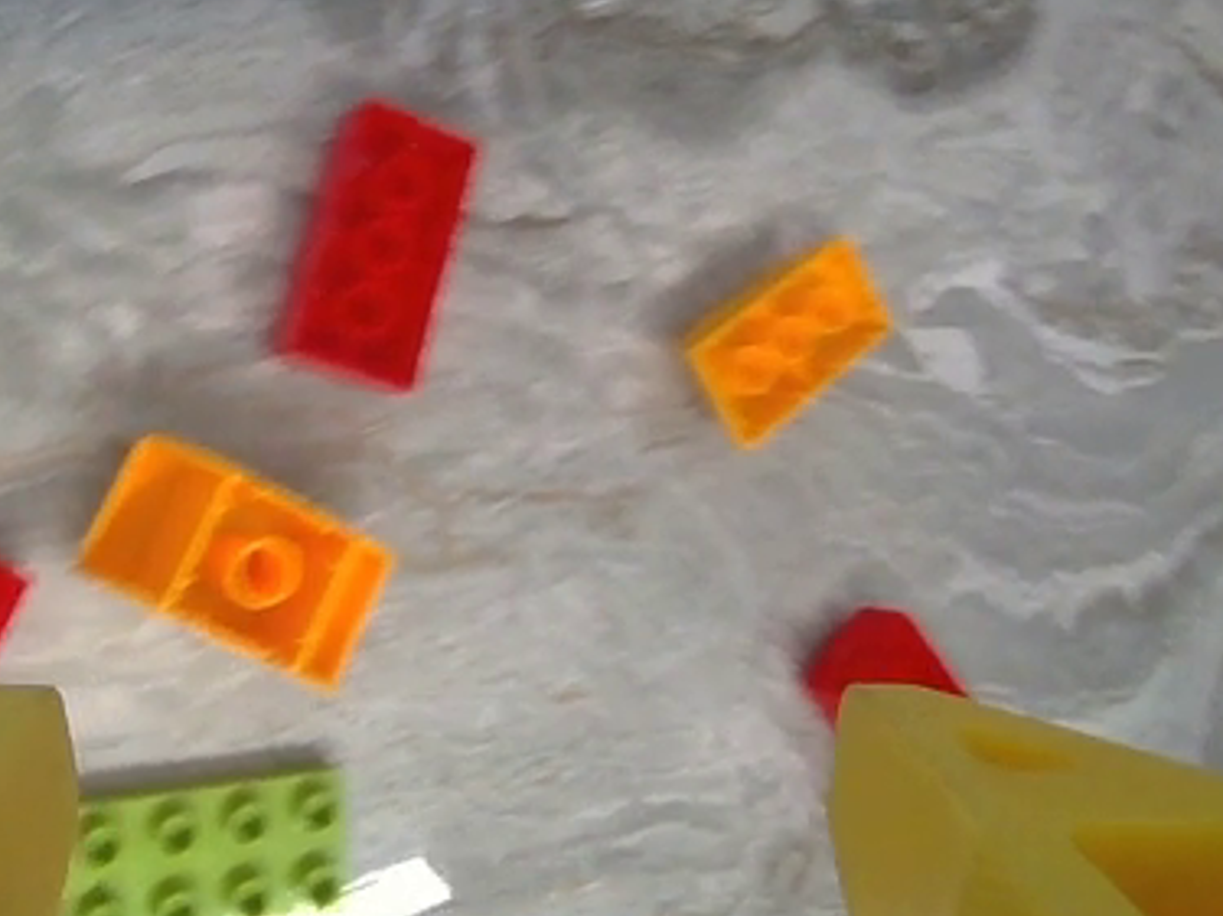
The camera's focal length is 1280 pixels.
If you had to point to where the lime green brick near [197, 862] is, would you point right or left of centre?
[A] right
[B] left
B
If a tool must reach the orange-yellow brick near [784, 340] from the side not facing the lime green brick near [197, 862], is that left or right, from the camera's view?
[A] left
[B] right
B
